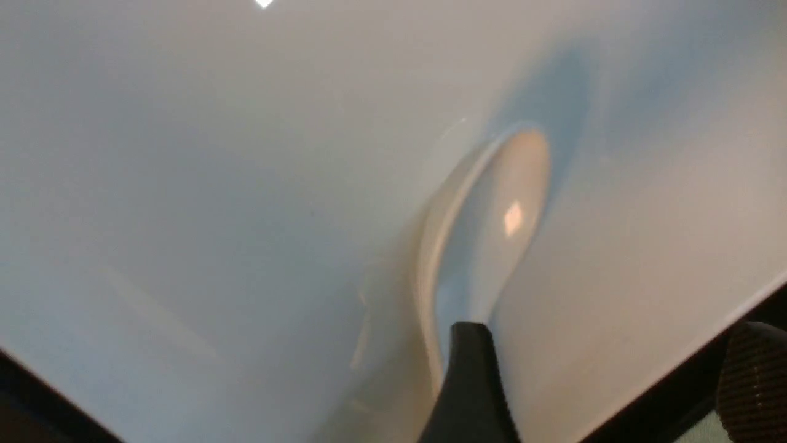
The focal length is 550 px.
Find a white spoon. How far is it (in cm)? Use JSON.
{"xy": [490, 197], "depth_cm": 15.9}
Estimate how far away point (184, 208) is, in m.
0.153
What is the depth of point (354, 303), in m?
0.166
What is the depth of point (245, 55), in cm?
14.5
